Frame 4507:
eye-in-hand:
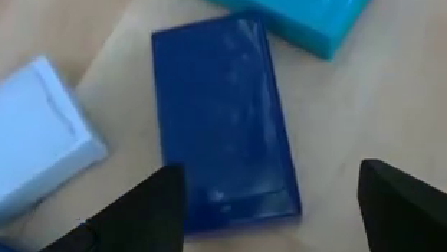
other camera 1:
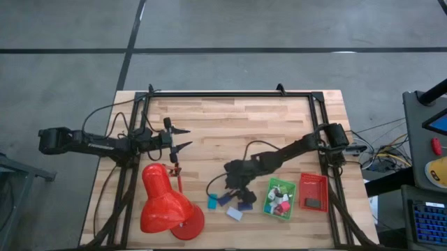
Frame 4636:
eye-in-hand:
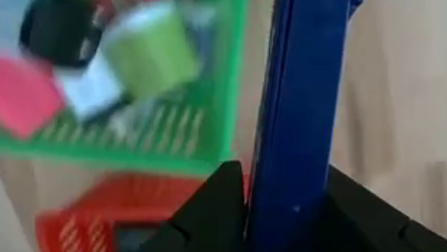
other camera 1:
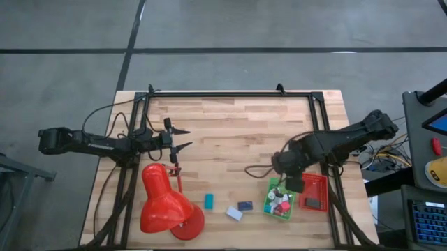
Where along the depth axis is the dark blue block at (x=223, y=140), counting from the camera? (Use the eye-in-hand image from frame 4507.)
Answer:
125 mm
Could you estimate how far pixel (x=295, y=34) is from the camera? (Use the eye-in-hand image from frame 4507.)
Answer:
142 mm
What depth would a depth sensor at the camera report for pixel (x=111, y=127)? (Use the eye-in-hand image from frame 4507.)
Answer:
151 mm
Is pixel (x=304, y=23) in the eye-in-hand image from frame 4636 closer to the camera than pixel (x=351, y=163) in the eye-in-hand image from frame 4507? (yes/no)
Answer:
yes
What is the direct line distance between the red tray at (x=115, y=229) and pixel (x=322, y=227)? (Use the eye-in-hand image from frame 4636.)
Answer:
225 mm
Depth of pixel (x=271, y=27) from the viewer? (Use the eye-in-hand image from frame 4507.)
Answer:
148 mm
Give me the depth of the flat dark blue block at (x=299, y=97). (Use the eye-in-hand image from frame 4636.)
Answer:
84 mm
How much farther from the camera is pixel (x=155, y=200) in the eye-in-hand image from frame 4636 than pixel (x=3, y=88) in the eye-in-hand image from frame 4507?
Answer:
122 mm
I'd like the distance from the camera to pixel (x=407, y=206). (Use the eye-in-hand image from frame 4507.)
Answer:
82 mm
